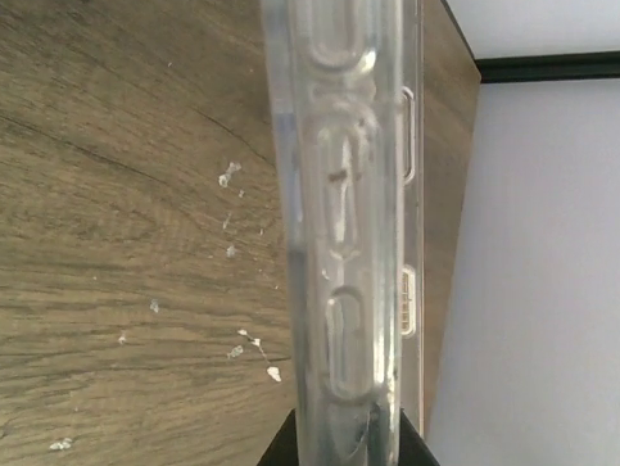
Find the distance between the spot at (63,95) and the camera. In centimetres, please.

About 21.9 cm.

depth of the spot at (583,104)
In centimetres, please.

Roughly 72.3 cm from the viewpoint.

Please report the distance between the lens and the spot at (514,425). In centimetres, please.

Around 69.4 cm.

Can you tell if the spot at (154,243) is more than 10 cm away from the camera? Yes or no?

yes

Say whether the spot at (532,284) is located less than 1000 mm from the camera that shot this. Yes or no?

yes

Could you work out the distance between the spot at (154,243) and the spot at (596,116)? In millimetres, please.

Approximately 690 mm.

